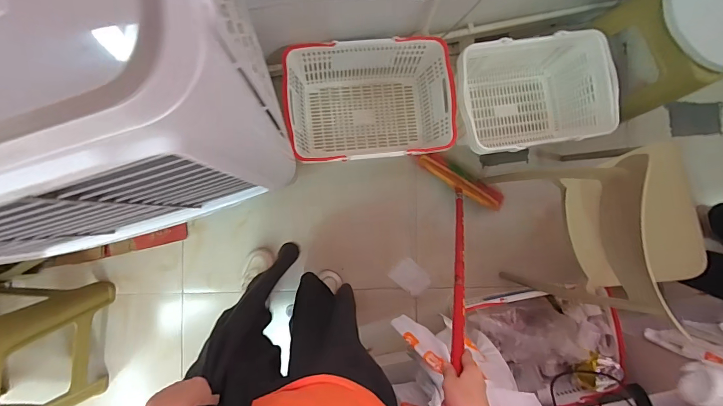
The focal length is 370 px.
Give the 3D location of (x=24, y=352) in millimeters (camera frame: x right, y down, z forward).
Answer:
(-1022, 454, 1132)

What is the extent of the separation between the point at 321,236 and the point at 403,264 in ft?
0.95

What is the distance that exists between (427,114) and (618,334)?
2.743ft

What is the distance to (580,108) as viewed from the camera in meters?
1.14

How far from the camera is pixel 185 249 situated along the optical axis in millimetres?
1179

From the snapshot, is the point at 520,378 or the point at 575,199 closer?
the point at 575,199

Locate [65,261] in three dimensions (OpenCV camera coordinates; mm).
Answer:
(-902, 177, 1139)

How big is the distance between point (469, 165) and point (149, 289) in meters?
1.13

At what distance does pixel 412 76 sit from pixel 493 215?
1.743 ft

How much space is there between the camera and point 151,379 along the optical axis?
4.162 feet

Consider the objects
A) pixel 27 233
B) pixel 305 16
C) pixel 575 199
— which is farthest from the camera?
pixel 305 16

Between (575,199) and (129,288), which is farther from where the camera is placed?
(129,288)

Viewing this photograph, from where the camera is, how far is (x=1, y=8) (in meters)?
0.18

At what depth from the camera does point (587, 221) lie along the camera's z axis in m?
0.81

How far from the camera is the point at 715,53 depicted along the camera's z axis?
910mm

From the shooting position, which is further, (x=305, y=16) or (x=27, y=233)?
(x=305, y=16)

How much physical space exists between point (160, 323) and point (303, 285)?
55.0 centimetres

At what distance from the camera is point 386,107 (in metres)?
1.24

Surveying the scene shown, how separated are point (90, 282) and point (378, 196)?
92.7 centimetres

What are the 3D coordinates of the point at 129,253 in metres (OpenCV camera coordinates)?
(-0.718, 0.157, 1.155)

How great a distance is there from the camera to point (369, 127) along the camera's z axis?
1.23 meters

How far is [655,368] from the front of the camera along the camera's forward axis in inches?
39.09

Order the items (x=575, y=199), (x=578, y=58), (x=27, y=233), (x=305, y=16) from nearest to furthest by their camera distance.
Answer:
(x=27, y=233) < (x=575, y=199) < (x=305, y=16) < (x=578, y=58)
